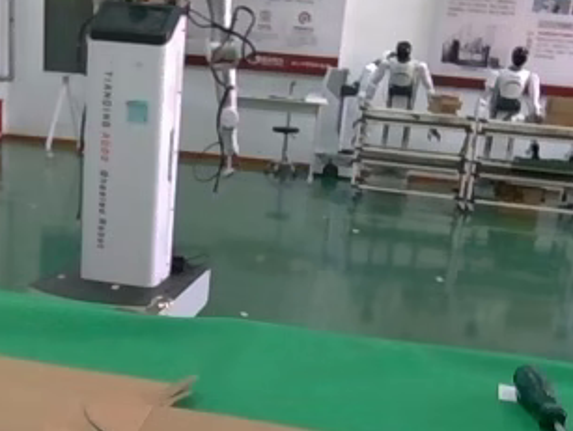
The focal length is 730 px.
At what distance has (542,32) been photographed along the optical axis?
6.232 meters

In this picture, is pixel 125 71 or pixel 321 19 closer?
pixel 125 71

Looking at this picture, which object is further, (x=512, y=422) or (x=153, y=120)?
(x=153, y=120)

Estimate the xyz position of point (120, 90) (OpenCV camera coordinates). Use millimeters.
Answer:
(-557, -413, 2488)

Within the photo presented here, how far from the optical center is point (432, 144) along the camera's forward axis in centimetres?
624.8

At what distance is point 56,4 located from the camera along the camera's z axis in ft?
20.890

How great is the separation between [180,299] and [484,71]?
4542 millimetres

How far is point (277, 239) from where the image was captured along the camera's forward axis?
14.732ft

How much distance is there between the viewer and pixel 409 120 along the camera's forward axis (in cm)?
619.0

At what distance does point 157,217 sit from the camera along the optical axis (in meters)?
2.565

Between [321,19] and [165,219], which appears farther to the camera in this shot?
[321,19]

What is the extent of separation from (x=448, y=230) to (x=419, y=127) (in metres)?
1.296

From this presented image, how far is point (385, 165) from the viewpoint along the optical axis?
6.254 meters

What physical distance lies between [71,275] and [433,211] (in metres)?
3.723

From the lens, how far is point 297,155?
6.638 m

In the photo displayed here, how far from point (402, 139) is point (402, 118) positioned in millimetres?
169

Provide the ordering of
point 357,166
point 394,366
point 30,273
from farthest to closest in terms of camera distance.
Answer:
point 357,166 → point 30,273 → point 394,366

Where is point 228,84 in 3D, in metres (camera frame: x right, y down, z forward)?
(-0.220, -0.485, 2.823)

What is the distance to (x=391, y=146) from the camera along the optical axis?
6297 millimetres

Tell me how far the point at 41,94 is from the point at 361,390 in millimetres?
6769

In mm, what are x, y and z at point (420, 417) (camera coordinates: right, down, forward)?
(118, 177, 630)

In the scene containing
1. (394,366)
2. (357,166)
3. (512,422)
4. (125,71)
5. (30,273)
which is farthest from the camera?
(357,166)

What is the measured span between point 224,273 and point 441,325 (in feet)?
3.685
